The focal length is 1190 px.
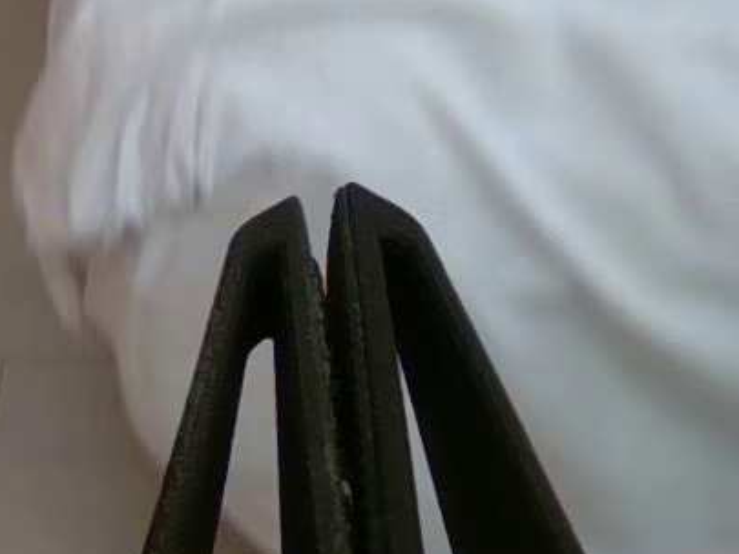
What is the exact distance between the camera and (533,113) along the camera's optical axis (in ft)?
1.216

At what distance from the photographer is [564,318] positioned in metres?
0.389

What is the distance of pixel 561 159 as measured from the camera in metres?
0.373

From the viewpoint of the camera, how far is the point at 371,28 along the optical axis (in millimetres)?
362

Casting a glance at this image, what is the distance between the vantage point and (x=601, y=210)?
37.7cm

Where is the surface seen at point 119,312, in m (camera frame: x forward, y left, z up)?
(0.425, 0.091, -0.013)

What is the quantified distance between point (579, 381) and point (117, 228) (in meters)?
0.160

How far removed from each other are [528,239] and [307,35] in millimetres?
92

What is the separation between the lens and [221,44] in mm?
361

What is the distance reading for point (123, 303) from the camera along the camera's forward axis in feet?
1.374

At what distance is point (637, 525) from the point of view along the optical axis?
467 mm

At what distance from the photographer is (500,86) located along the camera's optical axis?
36.9 cm

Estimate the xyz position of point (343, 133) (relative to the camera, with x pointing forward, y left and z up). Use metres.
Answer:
(0.358, 0.008, 0.043)

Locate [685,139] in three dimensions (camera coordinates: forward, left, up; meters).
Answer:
(0.369, -0.092, 0.041)
